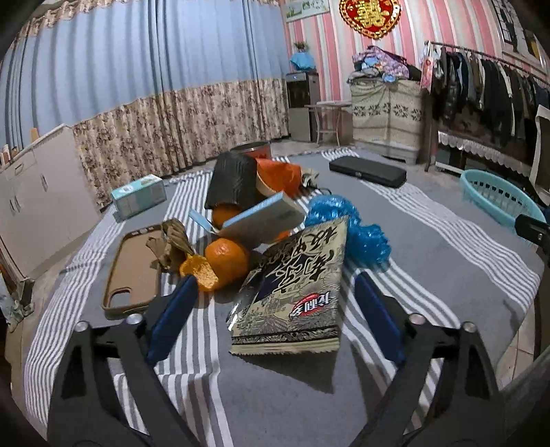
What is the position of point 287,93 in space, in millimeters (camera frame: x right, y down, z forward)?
(182, -1765, 2618)

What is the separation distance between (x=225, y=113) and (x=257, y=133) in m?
0.56

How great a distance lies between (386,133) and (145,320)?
227.7 cm

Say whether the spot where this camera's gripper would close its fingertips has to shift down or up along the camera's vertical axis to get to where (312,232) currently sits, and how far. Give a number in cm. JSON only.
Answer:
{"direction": "up", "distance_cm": 2.3}

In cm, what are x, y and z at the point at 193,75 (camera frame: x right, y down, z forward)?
(-91.0, -160.0, 185.5)

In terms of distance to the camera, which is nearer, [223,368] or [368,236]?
[223,368]

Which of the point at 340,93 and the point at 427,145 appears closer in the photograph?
the point at 427,145

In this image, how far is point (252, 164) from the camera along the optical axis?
0.27m

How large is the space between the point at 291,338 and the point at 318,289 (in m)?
0.03

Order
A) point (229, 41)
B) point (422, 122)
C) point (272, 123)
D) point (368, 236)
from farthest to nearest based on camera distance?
1. point (272, 123)
2. point (229, 41)
3. point (422, 122)
4. point (368, 236)

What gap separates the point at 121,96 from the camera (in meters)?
1.40

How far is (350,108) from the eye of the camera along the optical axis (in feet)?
7.34

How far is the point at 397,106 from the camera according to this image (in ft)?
5.19

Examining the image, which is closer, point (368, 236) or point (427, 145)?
point (368, 236)

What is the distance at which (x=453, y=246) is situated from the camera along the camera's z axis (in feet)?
0.60

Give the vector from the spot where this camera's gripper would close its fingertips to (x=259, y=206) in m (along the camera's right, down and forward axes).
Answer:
(-0.012, -0.045, 0.041)

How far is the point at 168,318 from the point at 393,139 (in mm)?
2268

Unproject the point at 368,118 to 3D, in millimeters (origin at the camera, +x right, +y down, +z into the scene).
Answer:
(964, -1036, 1868)

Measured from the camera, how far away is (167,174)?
210.1cm

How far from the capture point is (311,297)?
0.371 feet

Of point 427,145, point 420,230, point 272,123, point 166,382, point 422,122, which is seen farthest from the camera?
point 272,123

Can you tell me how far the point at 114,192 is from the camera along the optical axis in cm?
33.0

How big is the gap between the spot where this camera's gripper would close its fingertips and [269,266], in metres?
0.04

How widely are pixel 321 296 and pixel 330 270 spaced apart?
0.02 metres

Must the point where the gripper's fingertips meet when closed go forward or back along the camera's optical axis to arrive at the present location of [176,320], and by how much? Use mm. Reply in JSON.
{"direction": "back", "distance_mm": 55}

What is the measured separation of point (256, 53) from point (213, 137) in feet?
4.37

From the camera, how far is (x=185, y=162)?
7.261ft
